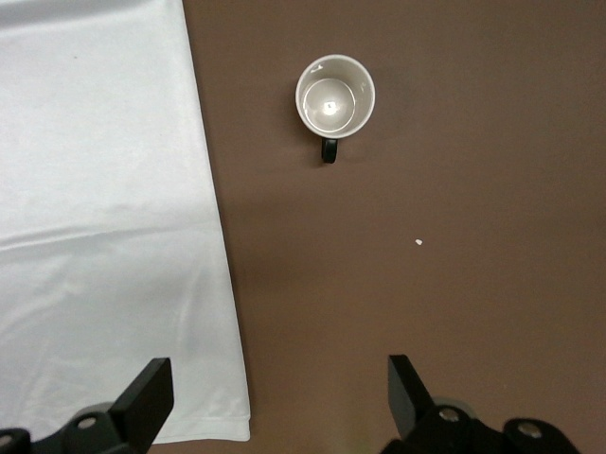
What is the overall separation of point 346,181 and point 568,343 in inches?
18.18

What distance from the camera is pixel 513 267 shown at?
1.879 feet

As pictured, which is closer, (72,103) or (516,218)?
(72,103)

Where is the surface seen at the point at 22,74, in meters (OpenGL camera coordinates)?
(-0.391, 0.213, -0.502)

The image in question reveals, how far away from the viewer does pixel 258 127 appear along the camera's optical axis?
0.525 m

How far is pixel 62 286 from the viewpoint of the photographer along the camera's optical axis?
22.29 inches

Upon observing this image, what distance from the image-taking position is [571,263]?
57.3cm

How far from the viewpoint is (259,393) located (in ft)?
2.012

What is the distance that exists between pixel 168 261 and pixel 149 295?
0.065 meters

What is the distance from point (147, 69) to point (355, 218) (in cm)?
36.2

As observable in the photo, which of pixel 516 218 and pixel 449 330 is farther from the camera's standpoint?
pixel 449 330

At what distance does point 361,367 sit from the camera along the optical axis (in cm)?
60.5

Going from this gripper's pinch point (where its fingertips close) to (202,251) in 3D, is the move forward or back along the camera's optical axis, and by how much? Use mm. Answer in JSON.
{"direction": "forward", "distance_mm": 394}

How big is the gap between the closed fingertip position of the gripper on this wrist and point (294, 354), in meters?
0.459

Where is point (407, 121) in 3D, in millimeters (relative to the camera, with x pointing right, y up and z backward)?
(147, 154, -527)

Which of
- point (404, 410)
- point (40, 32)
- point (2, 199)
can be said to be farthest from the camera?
point (2, 199)

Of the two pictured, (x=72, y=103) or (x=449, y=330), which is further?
(x=449, y=330)

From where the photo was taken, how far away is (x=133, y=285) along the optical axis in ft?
1.863

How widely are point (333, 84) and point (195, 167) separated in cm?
23.1

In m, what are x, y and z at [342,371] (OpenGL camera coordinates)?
(0.061, -0.237, -0.606)

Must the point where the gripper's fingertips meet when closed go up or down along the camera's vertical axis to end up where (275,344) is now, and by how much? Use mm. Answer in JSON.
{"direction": "down", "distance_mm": 129}

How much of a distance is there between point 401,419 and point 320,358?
494 millimetres

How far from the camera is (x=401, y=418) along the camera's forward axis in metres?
0.131

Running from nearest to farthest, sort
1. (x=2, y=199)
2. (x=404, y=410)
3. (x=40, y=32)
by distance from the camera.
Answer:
(x=404, y=410), (x=40, y=32), (x=2, y=199)

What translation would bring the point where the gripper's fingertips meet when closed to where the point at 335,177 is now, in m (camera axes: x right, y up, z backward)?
(0.055, 0.135, -0.378)

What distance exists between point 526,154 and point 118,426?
599mm

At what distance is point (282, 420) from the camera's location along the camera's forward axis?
0.625 metres
